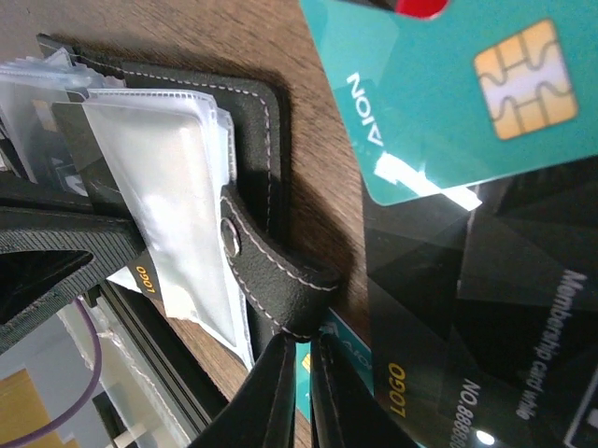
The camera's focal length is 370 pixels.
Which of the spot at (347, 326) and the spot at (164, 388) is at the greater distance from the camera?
The spot at (164, 388)
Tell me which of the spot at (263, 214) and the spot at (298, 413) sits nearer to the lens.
The spot at (263, 214)
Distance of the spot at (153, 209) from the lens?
11.4 cm
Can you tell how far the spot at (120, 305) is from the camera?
27.6 cm
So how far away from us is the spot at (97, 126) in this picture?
10.4 cm
